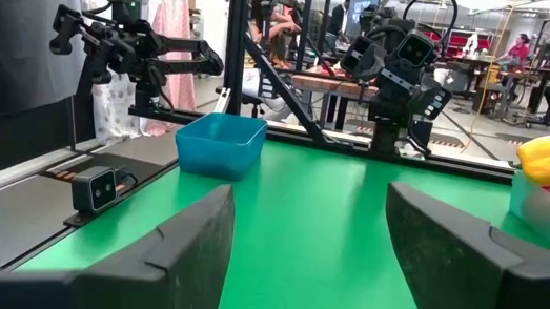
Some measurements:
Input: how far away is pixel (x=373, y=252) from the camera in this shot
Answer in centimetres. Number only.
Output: 42.3
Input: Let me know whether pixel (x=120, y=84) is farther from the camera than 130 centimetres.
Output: Yes.
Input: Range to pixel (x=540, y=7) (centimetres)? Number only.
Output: 416.3
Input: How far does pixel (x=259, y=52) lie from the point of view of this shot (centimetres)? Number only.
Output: 75.0
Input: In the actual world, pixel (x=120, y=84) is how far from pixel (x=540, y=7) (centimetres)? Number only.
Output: 492.9
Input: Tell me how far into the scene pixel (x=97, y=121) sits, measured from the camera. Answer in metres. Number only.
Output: 2.740
